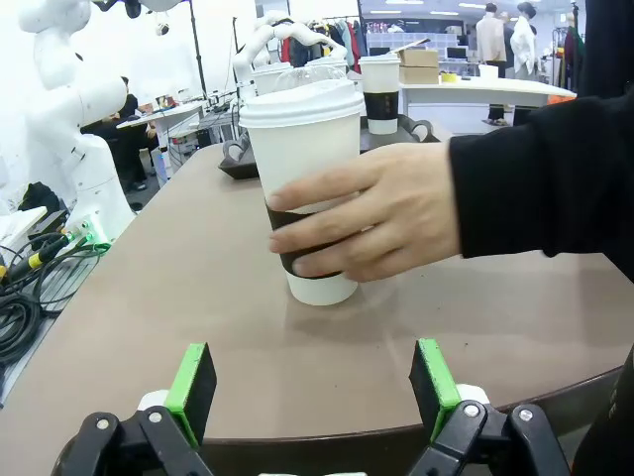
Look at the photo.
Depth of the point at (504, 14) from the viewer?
384.2 cm
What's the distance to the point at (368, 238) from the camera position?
22.7 cm
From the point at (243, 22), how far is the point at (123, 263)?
270.3 cm
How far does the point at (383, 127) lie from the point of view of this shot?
72.4 cm
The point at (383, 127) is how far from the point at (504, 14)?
503.4 cm
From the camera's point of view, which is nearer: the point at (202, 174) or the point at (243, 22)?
the point at (202, 174)
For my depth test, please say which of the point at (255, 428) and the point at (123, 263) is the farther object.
the point at (123, 263)
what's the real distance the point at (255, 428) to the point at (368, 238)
13.9 cm
